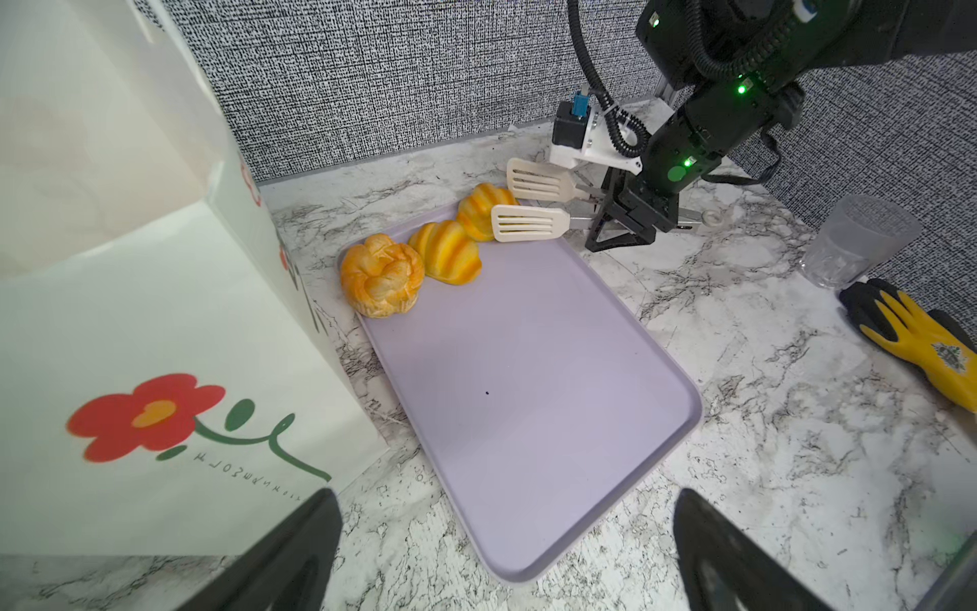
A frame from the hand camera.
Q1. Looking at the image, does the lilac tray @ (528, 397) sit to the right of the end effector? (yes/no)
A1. yes

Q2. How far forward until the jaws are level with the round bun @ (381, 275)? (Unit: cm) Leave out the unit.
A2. 26.3

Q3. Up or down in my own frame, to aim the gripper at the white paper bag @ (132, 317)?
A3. up

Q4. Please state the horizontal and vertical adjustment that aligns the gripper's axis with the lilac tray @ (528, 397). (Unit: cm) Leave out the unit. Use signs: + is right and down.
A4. 3.0, 13.9

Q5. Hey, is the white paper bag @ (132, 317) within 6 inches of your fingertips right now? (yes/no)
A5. yes

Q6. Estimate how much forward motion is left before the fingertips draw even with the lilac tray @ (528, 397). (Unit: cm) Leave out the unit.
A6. 20.7

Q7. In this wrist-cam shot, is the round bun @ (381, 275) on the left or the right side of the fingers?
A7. left

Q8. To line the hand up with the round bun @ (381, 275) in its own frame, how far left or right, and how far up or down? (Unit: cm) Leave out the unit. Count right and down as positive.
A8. -12.0, 3.8

